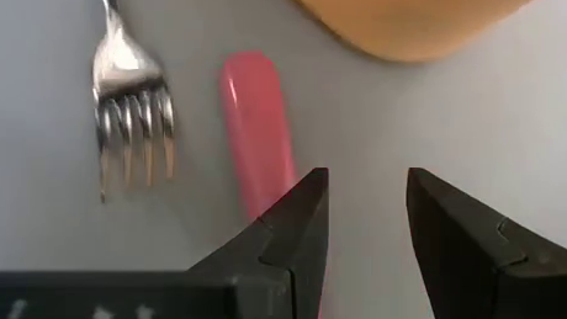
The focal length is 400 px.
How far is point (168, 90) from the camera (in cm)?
12.9
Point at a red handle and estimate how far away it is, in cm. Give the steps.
Position in the image: (255, 123)
Edges: (228, 139), (288, 127)
Apparent span = sqrt((288 - 228)**2 + (139 - 127)**2) = 61 px
Real span ~ 2.0 cm
Distance = focal length * real span / apparent span = 400 * 2.0 / 61 = 13.1 cm
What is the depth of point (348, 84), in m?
0.145
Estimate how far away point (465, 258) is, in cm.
7.4
